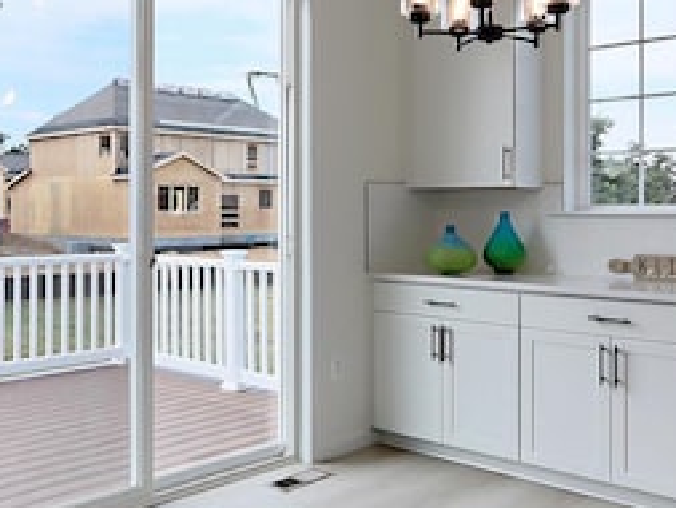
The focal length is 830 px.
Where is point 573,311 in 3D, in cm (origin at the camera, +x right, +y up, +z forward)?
(105, -25, 373)

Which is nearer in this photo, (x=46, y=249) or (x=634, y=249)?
(x=46, y=249)

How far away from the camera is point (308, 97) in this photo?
4.12 meters

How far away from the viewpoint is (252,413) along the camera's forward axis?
4.65 meters

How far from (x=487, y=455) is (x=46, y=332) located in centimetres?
214

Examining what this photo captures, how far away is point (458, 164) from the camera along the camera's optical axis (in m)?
4.46

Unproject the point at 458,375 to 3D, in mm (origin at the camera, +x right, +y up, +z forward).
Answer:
(598, -601, 4159)

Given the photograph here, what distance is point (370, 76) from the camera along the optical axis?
14.7 feet

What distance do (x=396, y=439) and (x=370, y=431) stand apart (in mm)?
158

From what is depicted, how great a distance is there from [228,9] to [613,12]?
1975 millimetres

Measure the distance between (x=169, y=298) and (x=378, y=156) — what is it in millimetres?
1671

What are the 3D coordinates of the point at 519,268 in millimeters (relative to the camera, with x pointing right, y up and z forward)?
(962, -72, 4405)

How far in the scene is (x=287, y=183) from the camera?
164 inches

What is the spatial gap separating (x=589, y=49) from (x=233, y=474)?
9.20 feet

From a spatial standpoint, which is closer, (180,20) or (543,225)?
(180,20)

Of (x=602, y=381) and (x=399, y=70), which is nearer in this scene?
(x=602, y=381)

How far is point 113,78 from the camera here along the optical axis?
3.39 m

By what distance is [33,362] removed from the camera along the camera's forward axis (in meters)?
3.56

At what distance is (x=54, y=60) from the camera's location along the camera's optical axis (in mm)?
3205

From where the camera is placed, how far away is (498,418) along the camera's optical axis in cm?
399

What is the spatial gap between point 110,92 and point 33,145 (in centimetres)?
41
